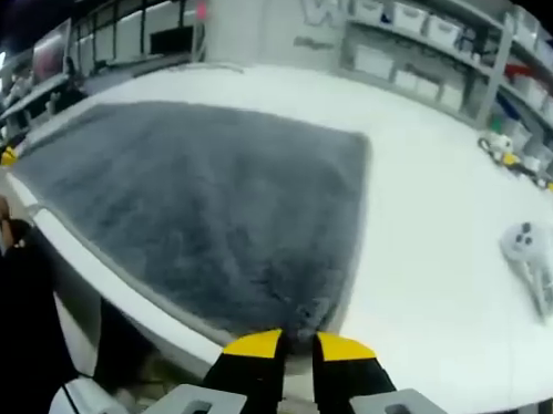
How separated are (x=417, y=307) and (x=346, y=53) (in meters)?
2.652

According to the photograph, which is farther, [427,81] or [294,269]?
[427,81]

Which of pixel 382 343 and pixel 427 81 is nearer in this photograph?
pixel 382 343

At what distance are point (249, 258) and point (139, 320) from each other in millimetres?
86

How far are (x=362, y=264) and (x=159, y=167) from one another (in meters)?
0.222

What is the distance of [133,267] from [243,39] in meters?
2.911

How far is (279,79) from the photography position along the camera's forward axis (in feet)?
2.364

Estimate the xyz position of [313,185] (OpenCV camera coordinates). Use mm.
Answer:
(35, -21, 223)

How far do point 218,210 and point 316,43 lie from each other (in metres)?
2.808

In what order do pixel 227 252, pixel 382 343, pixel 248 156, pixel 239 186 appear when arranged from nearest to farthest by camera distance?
pixel 382 343 < pixel 227 252 < pixel 239 186 < pixel 248 156

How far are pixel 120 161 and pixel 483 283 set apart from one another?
1.388 feet

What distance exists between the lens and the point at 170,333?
111mm

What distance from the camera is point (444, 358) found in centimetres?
10.3

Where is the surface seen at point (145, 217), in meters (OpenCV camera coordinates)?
(-0.110, 0.007, 0.176)

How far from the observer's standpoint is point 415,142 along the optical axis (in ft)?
1.313

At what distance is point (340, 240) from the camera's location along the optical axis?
174mm

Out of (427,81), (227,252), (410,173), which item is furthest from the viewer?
(427,81)

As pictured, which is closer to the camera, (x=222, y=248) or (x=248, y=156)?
(x=222, y=248)

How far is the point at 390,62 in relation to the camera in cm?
177.8

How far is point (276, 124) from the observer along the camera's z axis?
1.083 feet

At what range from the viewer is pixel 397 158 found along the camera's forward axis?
319mm

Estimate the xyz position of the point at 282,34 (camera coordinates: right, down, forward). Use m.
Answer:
(0.026, -2.050, 2.238)

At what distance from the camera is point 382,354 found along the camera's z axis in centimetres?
11.1
